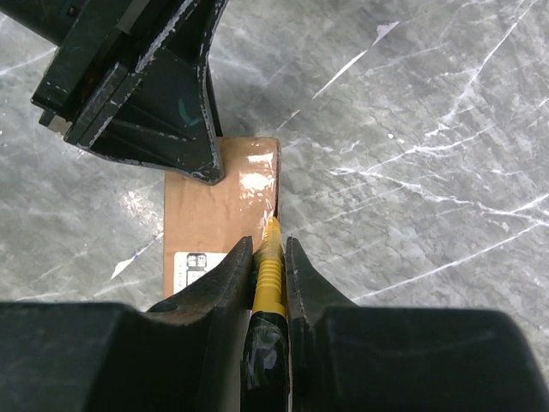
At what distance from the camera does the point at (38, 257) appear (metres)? 0.280
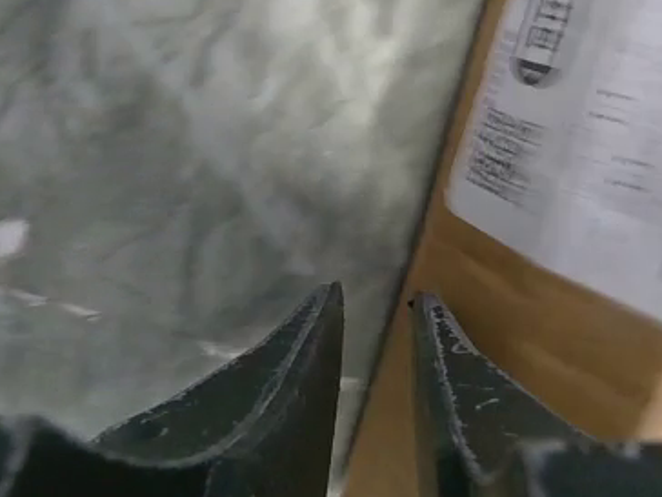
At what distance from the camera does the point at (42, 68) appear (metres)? 0.111
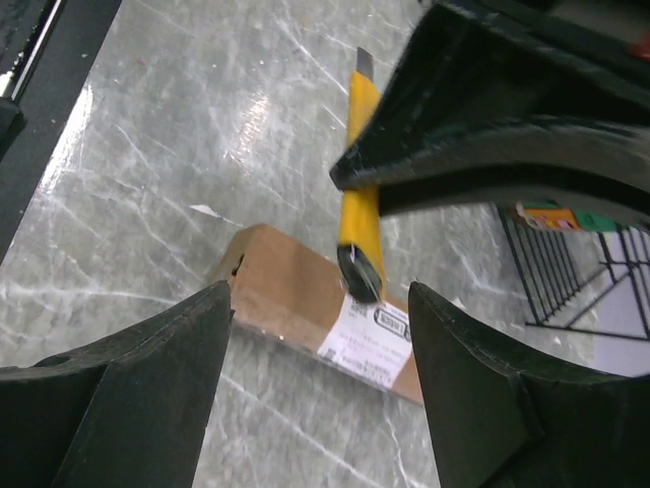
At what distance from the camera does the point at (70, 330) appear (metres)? 0.289
